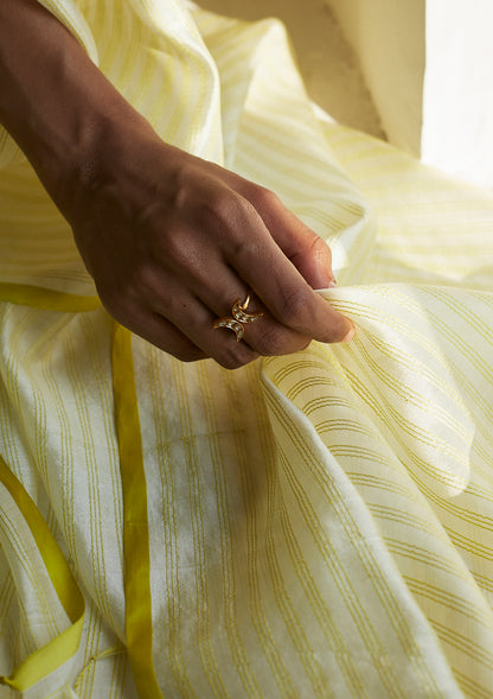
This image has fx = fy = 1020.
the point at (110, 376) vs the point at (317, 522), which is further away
The point at (110, 376)
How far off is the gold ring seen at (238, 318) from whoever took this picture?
462 millimeters
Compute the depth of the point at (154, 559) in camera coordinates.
489 millimeters
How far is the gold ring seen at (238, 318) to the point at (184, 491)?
100 millimeters
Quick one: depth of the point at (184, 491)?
507 millimeters
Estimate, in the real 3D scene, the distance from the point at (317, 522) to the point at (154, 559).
97 millimeters
